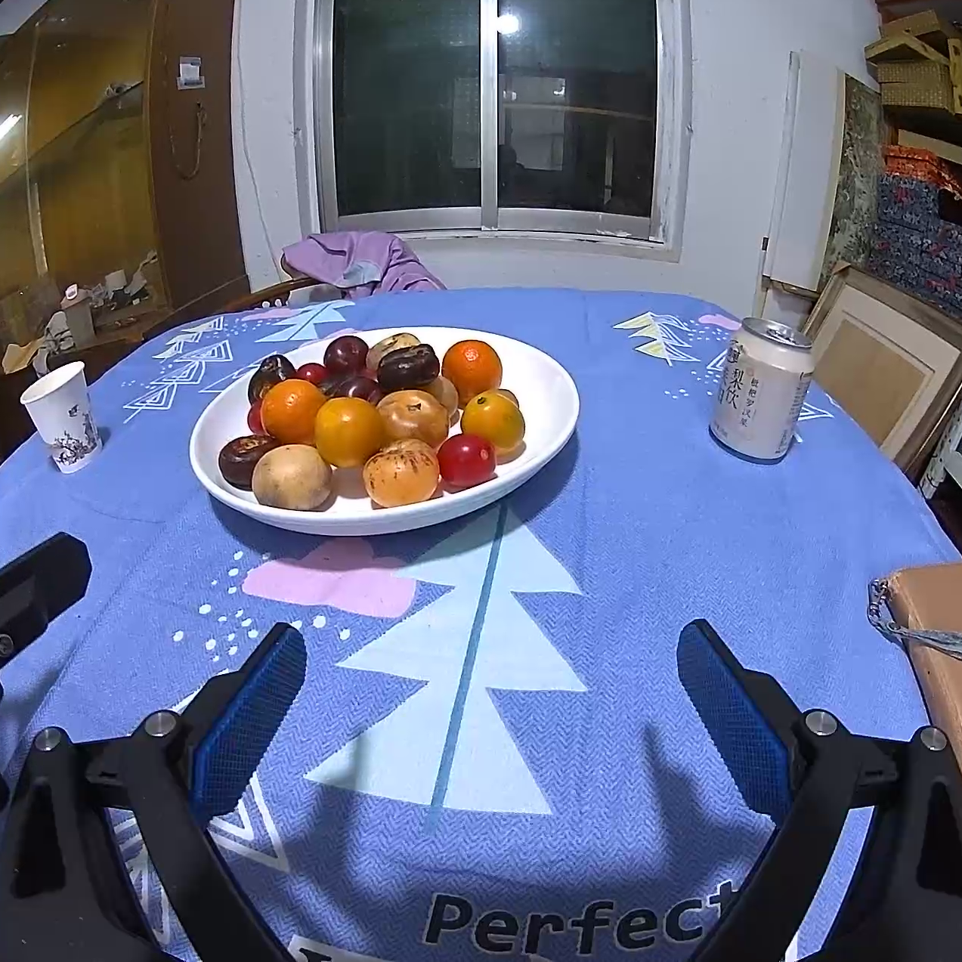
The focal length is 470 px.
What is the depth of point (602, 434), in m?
0.318
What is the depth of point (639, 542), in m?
0.236
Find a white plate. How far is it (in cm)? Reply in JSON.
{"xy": [547, 390], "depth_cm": 31.6}
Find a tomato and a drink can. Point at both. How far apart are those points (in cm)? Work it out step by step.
Tomato: at (349, 431), depth ≈ 22.5 cm
Drink can: at (769, 363), depth ≈ 25.2 cm
Gap across the image ≈ 25.5 cm
Depth gap = 25.2 - 22.5 = 2.7 cm
Straight-line distance = sqrt(gap across the image^2 + depth gap^2) = sqrt(25.5^2 + 2.7^2) = 25.6 cm
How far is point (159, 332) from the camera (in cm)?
90.1
